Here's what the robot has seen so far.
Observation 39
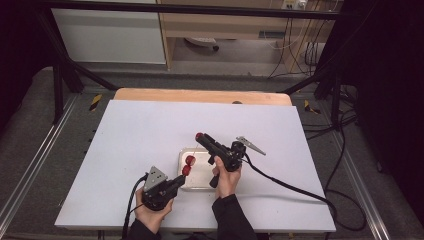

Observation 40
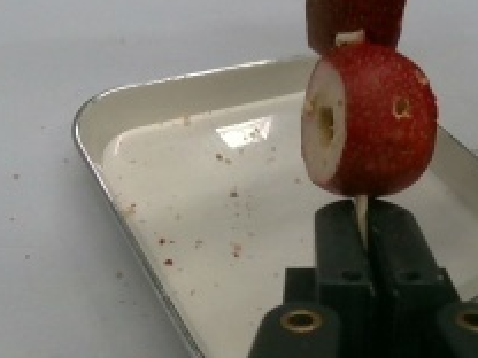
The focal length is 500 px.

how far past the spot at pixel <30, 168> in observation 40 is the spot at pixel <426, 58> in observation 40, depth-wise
Close to 4 inches.

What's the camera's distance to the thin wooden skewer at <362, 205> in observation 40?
It's about 4 inches away.

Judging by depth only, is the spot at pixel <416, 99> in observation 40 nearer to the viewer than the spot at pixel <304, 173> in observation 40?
Yes.

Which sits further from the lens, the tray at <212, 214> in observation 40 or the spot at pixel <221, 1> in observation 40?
It's the spot at pixel <221, 1> in observation 40.

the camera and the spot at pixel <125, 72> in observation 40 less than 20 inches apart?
Yes.

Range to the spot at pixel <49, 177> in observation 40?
The camera is 8 inches from the spot at pixel <49, 177> in observation 40.

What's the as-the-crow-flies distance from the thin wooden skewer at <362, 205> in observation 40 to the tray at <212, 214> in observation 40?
Around 4 inches, point to point.

